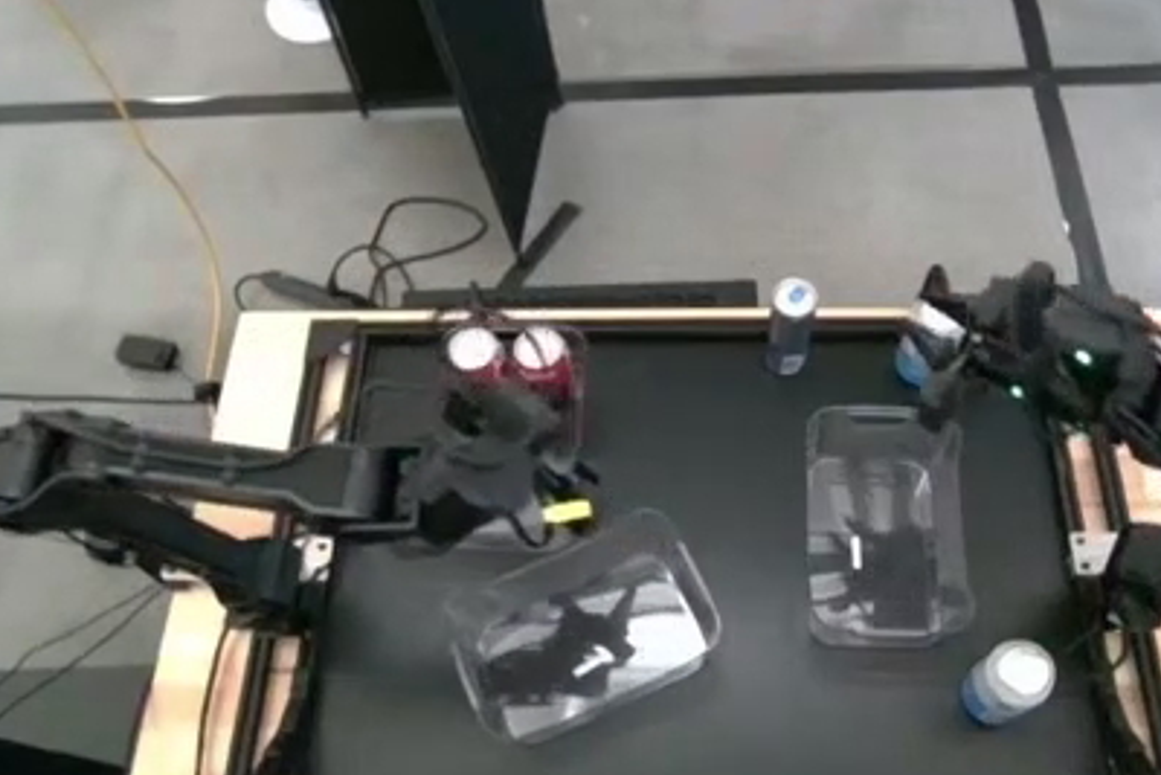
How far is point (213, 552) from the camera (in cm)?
85.4
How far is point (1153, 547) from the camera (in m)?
0.899
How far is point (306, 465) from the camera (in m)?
0.711
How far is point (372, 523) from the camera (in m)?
0.721
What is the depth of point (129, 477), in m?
0.668
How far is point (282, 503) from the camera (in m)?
0.711
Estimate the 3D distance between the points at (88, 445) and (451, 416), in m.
0.285
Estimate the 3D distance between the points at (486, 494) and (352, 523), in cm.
11.1
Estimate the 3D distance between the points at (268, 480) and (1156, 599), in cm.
81.3
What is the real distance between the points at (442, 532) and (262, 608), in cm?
29.2
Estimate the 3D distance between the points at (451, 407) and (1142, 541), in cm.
68.2
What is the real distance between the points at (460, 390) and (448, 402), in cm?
2.3
